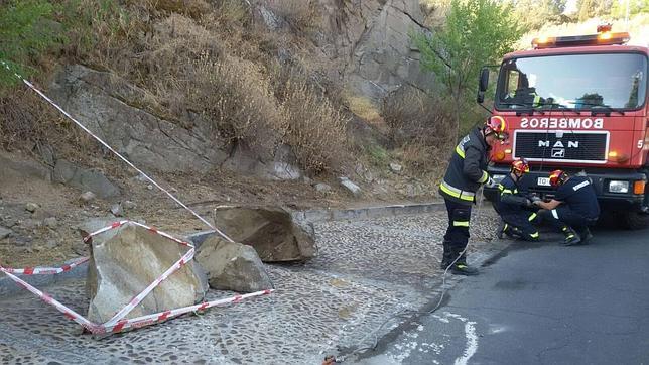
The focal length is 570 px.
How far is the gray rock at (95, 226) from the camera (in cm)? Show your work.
Opposite edges: (81, 236), (117, 218)
Physical size ≈ 31.5 cm
Size in the image = sqrt((117 - 81)^2 + (236 - 218)^2) = 40 px
Depth = focal length * physical size / size in the image = 570 * 31.5 / 40 = 448.9 cm
